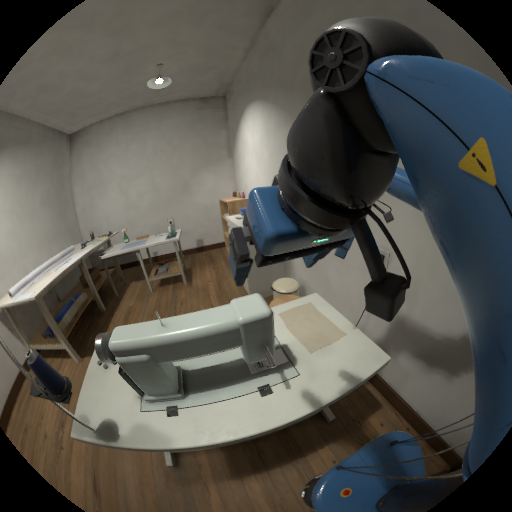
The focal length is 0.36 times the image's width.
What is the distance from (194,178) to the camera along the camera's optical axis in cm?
325.3

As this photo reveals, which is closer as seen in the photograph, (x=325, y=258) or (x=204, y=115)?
(x=325, y=258)

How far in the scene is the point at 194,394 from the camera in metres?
0.404

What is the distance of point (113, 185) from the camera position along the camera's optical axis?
8.881ft

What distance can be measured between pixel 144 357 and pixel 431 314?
3.535ft

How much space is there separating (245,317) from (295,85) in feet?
5.434

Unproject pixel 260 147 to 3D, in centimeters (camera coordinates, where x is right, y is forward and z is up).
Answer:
(5.4, 197.1, 130.7)

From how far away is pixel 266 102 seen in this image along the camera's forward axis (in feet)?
4.948

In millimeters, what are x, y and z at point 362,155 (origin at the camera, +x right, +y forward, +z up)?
(49, 66, 46)

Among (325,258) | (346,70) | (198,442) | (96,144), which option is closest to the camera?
(346,70)

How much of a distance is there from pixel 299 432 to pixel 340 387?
0.763 meters

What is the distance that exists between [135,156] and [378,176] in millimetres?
4001

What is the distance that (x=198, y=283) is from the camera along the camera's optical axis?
2.557m

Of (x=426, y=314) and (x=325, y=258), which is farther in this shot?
(x=325, y=258)

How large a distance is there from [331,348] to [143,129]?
4188 mm

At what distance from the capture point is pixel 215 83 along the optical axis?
2223 mm

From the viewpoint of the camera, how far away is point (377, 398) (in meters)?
0.792

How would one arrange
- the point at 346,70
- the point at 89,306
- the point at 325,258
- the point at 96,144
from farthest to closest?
the point at 96,144, the point at 89,306, the point at 325,258, the point at 346,70

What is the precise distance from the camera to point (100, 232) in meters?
2.886

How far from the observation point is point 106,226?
9.532 feet

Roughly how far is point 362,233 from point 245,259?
0.096 metres

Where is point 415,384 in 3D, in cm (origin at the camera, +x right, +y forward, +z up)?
(89.3, 57.7, -71.9)

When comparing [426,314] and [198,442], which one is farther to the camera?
[426,314]
